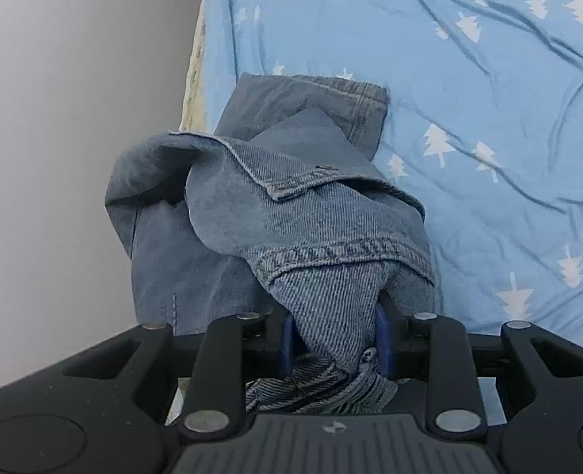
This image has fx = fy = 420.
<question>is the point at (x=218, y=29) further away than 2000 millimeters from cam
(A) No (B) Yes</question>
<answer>A</answer>
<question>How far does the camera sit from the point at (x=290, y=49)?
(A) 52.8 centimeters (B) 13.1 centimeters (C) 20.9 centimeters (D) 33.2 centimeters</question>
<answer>A</answer>
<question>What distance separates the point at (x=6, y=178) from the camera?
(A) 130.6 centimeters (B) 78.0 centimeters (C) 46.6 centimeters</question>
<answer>B</answer>
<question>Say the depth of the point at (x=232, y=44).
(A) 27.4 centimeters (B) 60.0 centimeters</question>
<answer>B</answer>
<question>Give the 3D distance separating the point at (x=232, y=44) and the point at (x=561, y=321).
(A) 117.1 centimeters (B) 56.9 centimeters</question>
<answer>B</answer>
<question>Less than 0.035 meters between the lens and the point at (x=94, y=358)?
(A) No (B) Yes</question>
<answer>A</answer>
